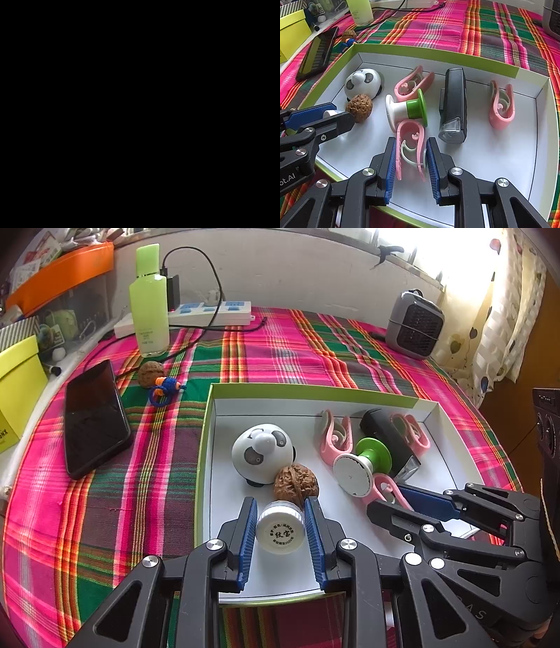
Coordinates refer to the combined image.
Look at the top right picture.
Question: Estimate how far from the lens the pink clip at column 411, row 145 is. Give it in centimeters.
Answer: 12.5 centimetres

Question: Give me the range from the camera to the point at column 290, row 124. Give it in centimeters.
Answer: 10.5 centimetres

Question: How far is the green-and-white spool at column 406, row 111 from me, looking through this camera (centimeters)?
Answer: 12.5 centimetres

